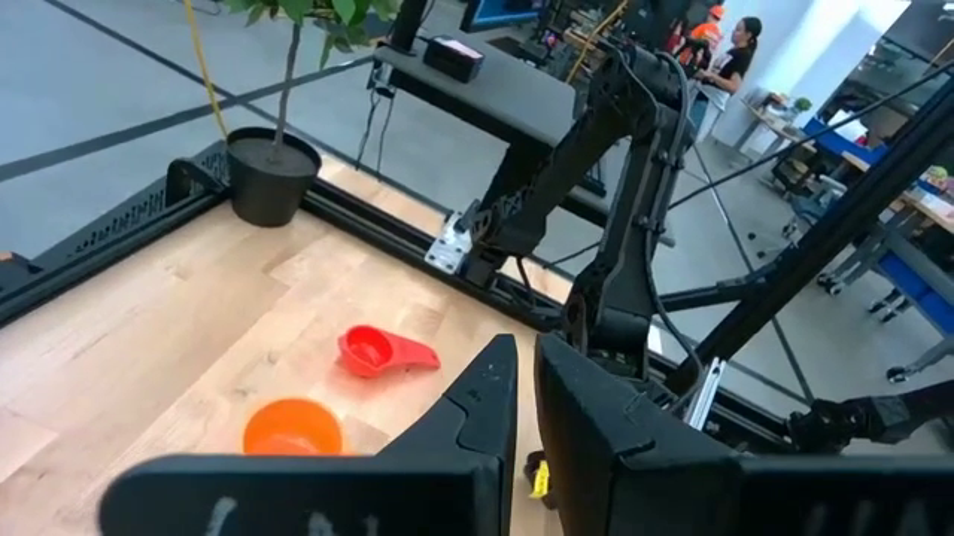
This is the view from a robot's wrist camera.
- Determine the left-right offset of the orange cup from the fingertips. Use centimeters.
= left 17.9
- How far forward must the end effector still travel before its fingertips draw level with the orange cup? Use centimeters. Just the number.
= 25.9
